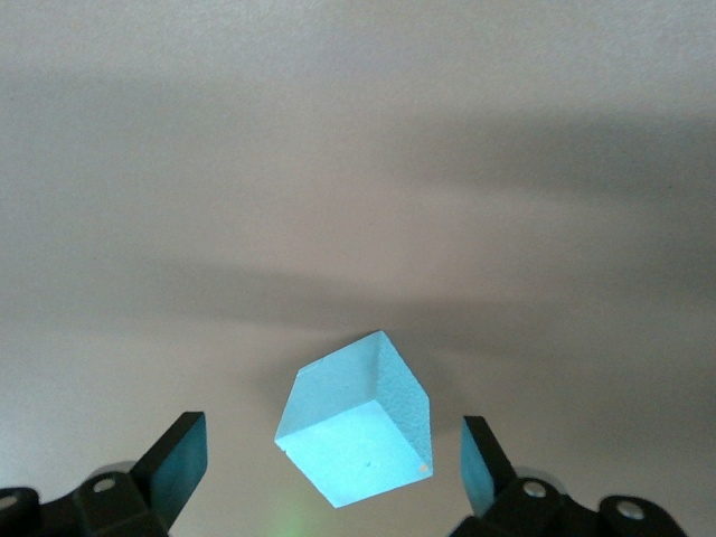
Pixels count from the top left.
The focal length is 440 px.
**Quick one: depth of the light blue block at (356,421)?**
About 0.201 m

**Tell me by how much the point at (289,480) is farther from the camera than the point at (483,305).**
About 0.076 m

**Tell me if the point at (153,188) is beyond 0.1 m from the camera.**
Yes

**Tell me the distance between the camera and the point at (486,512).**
About 0.092 m

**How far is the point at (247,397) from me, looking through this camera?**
About 0.285 m

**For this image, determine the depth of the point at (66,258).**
About 0.251 m

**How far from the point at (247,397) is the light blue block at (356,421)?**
About 0.112 m

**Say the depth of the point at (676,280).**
About 0.225 m

